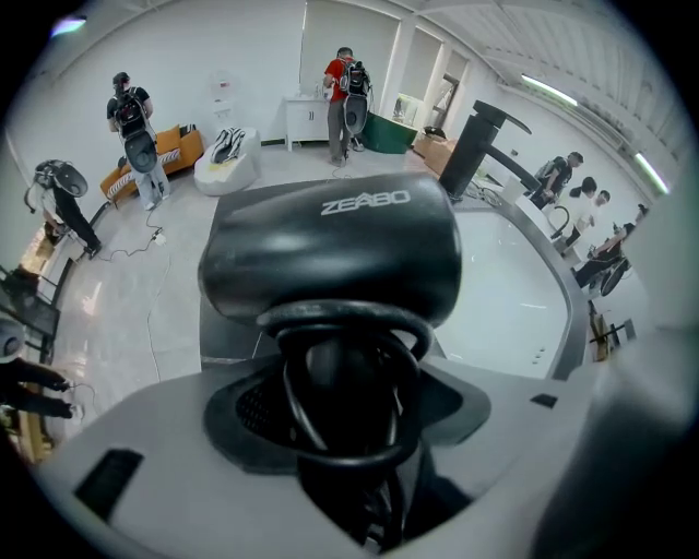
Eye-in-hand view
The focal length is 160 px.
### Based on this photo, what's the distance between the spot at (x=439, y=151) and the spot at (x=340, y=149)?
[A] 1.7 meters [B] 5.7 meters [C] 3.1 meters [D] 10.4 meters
A

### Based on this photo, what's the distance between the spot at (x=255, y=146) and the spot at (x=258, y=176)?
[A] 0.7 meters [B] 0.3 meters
B

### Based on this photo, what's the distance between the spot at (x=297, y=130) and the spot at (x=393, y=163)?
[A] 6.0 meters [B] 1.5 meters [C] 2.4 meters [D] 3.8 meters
B

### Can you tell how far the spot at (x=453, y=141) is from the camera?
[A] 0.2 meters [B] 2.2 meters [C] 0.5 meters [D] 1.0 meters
B

